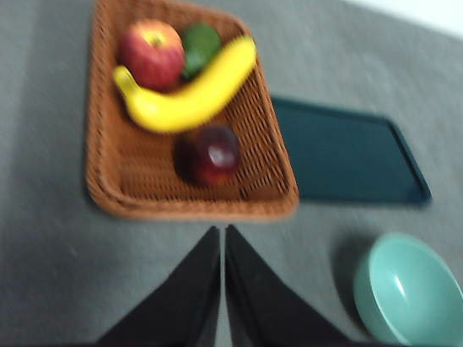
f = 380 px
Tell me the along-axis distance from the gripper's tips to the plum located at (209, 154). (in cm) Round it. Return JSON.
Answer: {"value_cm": 22}
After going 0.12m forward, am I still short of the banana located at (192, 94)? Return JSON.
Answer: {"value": true}
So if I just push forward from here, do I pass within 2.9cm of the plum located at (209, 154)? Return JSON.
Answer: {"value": false}
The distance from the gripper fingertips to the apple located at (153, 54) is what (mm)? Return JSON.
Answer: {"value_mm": 294}
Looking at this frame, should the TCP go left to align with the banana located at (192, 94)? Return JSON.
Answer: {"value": true}
